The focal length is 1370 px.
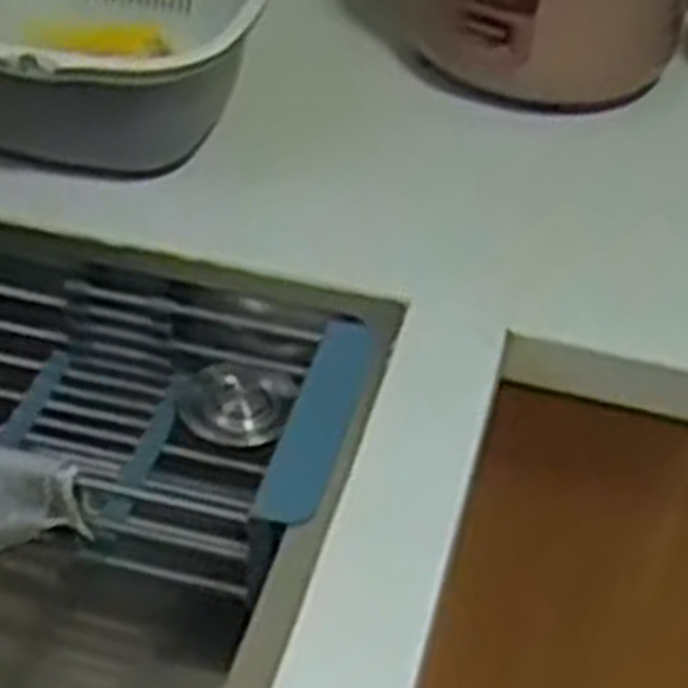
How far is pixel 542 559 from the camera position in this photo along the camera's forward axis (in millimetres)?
1112

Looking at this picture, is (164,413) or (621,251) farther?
(621,251)

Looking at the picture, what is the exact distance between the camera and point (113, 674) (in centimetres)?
101.6

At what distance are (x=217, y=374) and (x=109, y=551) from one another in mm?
158

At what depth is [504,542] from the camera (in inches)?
44.09

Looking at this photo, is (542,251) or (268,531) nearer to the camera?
(268,531)

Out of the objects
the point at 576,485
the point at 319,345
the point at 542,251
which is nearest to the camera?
the point at 319,345

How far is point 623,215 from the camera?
48.30 inches

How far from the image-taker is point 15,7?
108.8cm

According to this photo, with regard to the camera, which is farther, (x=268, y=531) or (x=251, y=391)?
(x=251, y=391)

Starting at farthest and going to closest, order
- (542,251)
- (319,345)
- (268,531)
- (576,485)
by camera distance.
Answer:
(542,251), (576,485), (319,345), (268,531)

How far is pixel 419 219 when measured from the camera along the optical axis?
1219 millimetres

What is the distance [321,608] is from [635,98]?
541mm

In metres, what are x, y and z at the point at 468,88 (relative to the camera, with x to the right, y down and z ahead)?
(0.101, -0.208, 1.116)

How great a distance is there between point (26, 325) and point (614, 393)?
41.2 centimetres

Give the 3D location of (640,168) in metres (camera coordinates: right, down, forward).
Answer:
(0.258, -0.152, 1.193)

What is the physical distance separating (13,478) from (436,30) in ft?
1.694

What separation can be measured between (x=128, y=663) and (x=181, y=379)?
23.2cm

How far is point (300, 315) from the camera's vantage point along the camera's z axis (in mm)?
956

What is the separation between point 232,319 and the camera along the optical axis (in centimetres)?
95.0

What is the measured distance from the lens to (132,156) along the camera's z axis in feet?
3.313

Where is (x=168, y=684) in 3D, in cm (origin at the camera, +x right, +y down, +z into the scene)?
(-13.2, 25.7, 103.2)

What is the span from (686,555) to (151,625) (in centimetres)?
41.2
